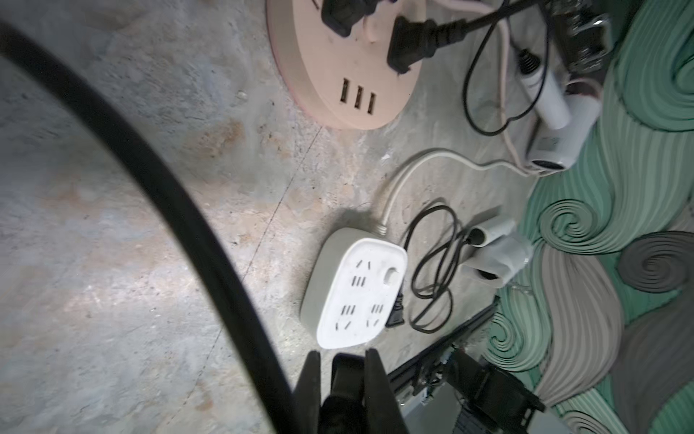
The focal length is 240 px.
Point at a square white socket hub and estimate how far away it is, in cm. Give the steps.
Location: (358, 275)
Opposite edges: (328, 348), (373, 235)
Apparent span = sqrt((373 - 328)**2 + (348 - 235)**2) = 122 px
Actual span ~ 9.8 cm
Distance from the camera = focal length * actual span / apparent span = 240 * 9.8 / 122 = 19.3 cm
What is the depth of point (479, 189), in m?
0.387
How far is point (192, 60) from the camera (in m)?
0.121
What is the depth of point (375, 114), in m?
0.167
